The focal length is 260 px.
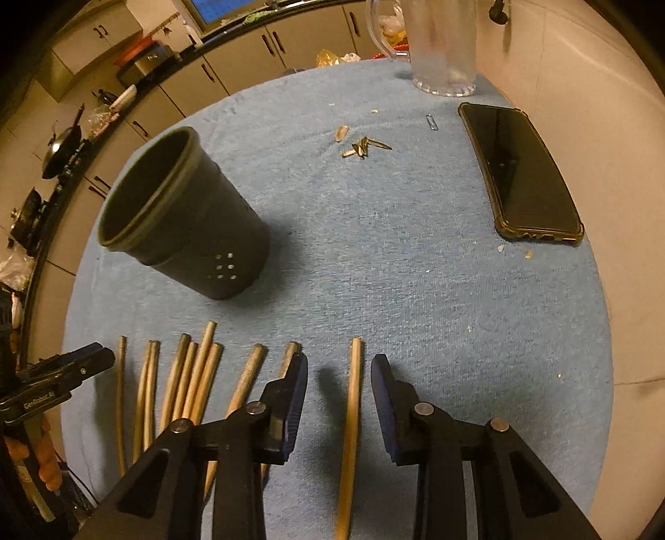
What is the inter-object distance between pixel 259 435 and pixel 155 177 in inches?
6.62

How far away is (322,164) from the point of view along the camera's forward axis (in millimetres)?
200

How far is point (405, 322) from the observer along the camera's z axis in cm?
14.4

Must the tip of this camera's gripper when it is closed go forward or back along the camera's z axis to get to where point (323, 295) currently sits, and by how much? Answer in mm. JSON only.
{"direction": "forward", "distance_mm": 32}

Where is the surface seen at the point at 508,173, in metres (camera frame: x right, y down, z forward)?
(0.133, -0.092, 0.149)

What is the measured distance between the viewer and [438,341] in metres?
0.137

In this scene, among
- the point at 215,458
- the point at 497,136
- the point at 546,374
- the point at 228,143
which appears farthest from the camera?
the point at 228,143

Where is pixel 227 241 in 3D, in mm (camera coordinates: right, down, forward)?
(-64, -30, 139)

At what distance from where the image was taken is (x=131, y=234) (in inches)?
3.53

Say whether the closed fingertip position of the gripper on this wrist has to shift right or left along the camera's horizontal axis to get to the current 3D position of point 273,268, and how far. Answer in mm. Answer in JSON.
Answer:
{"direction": "left", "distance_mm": 45}

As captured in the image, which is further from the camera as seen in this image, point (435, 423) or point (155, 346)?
point (155, 346)

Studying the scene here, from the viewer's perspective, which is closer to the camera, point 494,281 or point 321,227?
point 494,281

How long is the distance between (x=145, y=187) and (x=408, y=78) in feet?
1.031

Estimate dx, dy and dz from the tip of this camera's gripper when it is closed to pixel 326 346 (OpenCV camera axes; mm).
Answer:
(-7, -5, 22)

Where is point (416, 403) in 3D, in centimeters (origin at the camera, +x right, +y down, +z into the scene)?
(2.7, 3.8, 7.9)

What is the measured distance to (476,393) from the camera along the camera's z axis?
4.78 inches

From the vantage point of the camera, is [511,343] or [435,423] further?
[511,343]

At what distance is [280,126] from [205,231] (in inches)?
7.58

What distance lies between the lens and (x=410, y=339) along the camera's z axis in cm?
14.1

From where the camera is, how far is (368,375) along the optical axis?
0.459 feet

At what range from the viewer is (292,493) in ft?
0.407

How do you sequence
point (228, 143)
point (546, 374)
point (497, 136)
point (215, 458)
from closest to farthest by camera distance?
point (215, 458) < point (546, 374) < point (497, 136) < point (228, 143)

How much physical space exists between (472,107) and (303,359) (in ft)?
0.893

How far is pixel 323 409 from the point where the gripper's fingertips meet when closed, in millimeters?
34

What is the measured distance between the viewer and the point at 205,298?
0.184 metres

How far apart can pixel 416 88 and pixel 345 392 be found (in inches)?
12.56

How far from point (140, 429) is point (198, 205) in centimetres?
20.7
